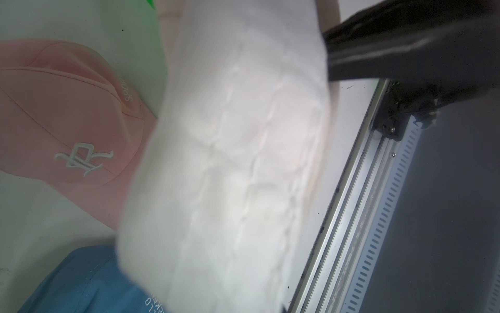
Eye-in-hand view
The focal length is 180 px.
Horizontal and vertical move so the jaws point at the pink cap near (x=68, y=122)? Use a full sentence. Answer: The horizontal and vertical correction to target the pink cap near (x=68, y=122) is 19.2 cm left and 3.2 cm up.
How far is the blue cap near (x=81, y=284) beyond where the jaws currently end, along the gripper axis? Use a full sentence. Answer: Along the tool axis, the blue cap near (x=81, y=284) sits beyond the tool tip by 5.2 cm.
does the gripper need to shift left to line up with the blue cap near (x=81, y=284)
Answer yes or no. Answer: Yes
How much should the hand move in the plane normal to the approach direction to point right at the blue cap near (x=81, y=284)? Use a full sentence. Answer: The in-plane displacement from the gripper axis to the blue cap near (x=81, y=284) amounts to 18.7 cm left and 12.4 cm down.
